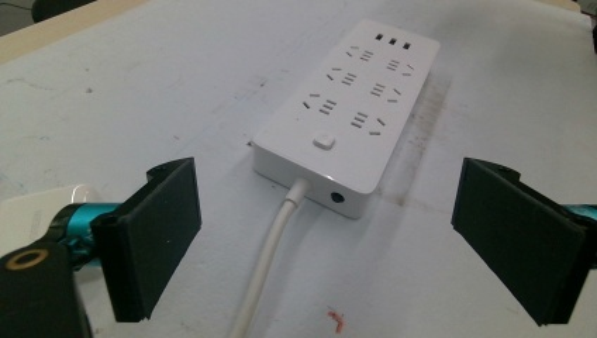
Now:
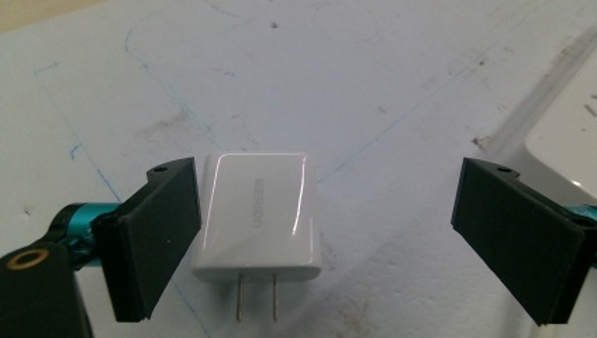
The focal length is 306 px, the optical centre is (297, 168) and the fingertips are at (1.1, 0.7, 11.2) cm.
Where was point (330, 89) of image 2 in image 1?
[134, 131]
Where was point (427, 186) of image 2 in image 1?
[206, 185]
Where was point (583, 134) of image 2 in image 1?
[297, 122]
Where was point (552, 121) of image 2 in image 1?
[276, 118]
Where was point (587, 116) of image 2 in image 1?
[303, 109]
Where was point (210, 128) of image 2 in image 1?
[23, 185]
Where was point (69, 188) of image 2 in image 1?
out of view
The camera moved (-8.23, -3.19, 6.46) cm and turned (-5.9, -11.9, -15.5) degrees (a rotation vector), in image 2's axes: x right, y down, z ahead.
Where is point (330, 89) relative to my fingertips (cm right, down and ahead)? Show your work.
Match in image 1: (134, 131)
Lens distortion: small
Corrected for the turn = (134, 131) rotated by (5.9, 11.9, 15.5) degrees = (224, 71)
Shift in x = 224 - 330 = -106 px
Pixels from centre = 224 - 297 = -73 px
Depth = (focal length * move right - pixels from centre * move ahead) / shift = (306 * (-8.23) - (-73) * 6.46) / (-106) = (-2518.38 - (-471.58)) / (-106) = -2046.8 / (-106) = 19.3 cm
Right of the camera = (x - centre x) * depth / focal length = (330 - 297) * 19.3 / 306 = 2.1 cm
Down from the camera = (y - centre y) * depth / focal length = (89 - 168) * 19.3 / 306 = -5.0 cm
Offset = (right, down, depth) - fingertips = (2.1, -5.0, 19.3) - (1.1, 0.7, 11.2) = (1.0, -5.7, 8.1) cm
Between the fingers? no
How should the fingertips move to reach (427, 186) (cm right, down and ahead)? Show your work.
Match in image 1: (206, 185)
Lens distortion: small
Corrected for the turn = (206, 185) rotated by (5.9, 11.9, 15.5) degrees = (274, 138)
Shift in x = 274 - 427 = -153 px
Pixels from centre = 274 - 297 = -23 px
Depth = (focal length * move right - pixels from centre * move ahead) / shift = (306 * (-8.23) - (-23) * 6.46) / (-153) = (-2518.38 - (-148.58)) / (-153) = -2369.8 / (-153) = 15.5 cm
Right of the camera = (x - centre x) * depth / focal length = (427 - 297) * 15.5 / 306 = 6.6 cm
Down from the camera = (y - centre y) * depth / focal length = (186 - 168) * 15.5 / 306 = 0.9 cm
Offset = (right, down, depth) - fingertips = (6.6, 0.9, 15.5) - (1.1, 0.7, 11.2) = (5.5, 0.2, 4.3) cm
Between the fingers? no
